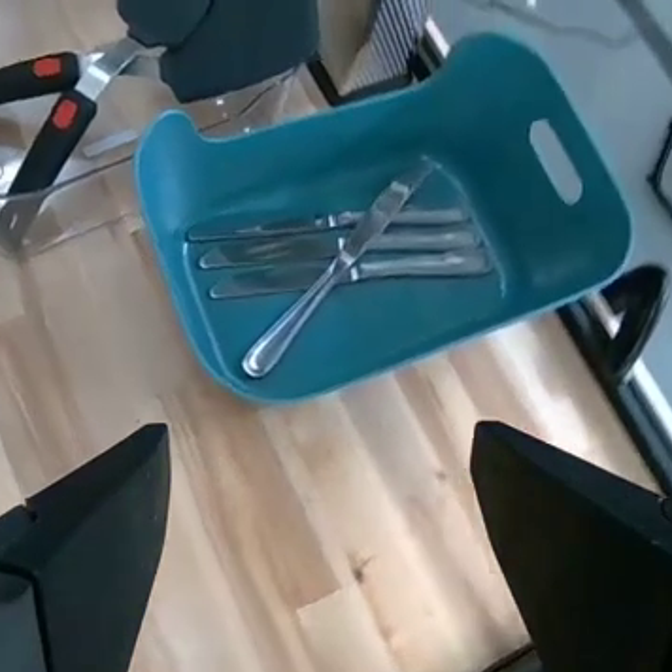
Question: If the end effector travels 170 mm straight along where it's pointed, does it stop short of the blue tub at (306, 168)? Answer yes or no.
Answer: Yes.

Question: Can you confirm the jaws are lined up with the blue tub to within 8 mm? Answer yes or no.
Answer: No.

